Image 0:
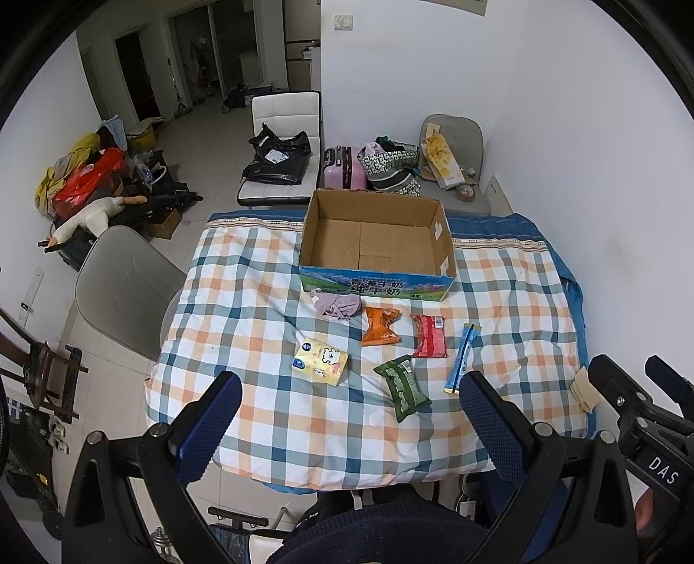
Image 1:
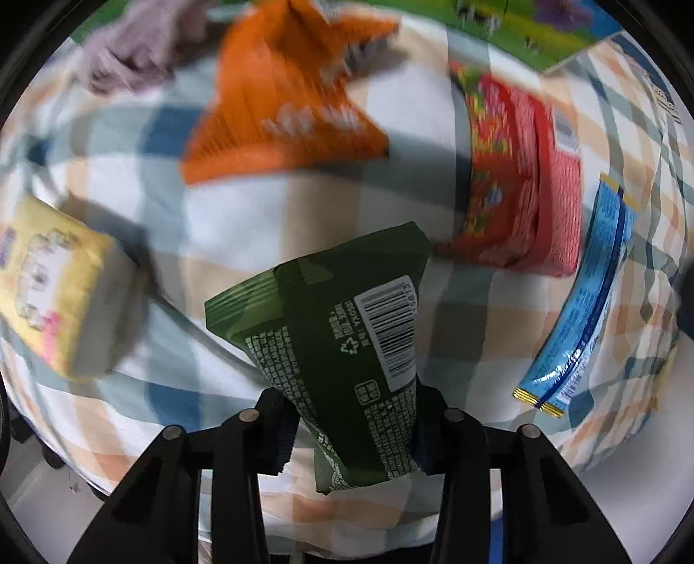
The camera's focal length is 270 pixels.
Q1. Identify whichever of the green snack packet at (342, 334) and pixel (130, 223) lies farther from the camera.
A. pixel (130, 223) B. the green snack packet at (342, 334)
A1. A

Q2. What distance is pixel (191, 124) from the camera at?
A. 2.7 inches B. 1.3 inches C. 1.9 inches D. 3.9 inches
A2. D

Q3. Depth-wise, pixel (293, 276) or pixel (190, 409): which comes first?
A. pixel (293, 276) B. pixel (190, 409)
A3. A

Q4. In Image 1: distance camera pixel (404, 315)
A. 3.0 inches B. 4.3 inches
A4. A

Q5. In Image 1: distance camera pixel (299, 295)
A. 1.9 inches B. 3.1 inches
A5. B

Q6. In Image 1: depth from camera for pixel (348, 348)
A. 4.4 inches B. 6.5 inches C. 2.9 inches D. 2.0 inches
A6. C

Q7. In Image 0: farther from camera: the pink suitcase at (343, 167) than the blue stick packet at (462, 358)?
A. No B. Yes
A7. B

